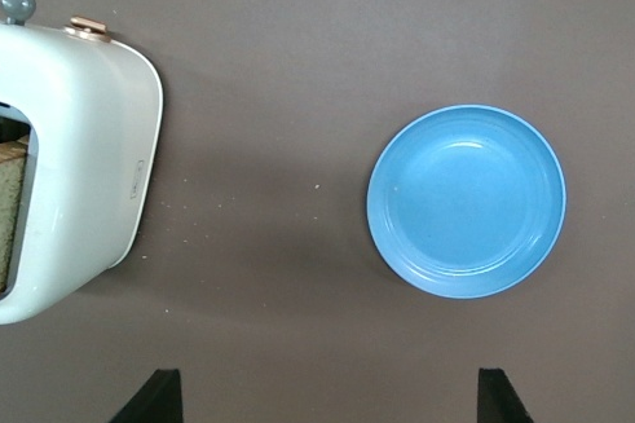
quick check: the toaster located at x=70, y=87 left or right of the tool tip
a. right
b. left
b

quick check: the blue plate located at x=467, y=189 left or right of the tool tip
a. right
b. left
a

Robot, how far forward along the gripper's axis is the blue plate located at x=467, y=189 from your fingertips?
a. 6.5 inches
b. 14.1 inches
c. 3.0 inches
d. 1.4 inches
b

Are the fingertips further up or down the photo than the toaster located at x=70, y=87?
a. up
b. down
b

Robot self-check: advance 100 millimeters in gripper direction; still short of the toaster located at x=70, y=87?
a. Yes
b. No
a

